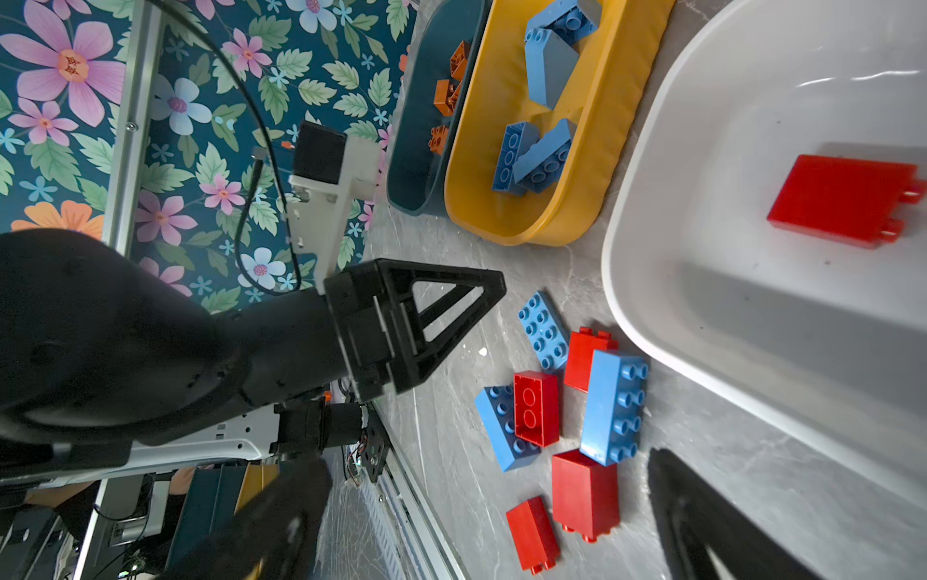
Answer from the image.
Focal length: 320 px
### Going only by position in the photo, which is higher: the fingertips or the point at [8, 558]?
the fingertips

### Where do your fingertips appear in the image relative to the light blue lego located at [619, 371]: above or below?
below

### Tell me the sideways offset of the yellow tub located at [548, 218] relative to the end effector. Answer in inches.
1.8 to the right

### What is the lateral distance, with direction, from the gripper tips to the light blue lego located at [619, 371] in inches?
3.4 to the right

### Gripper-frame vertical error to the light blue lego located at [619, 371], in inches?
1.9 down

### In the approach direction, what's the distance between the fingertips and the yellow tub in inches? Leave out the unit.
6.0

